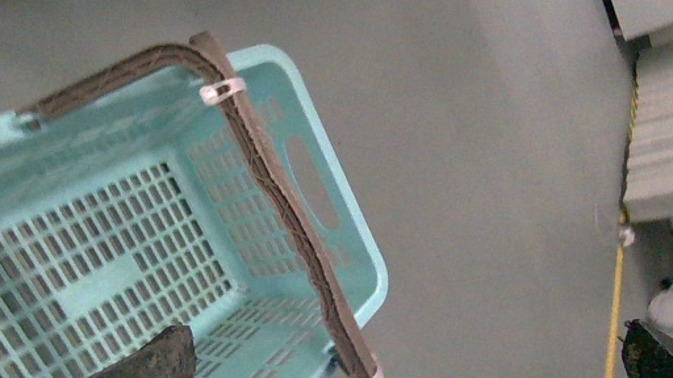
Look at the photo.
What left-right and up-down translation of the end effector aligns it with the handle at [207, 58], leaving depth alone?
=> Left: 94 millimetres, up: 0 millimetres.
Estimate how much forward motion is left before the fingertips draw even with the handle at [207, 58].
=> 237 millimetres.
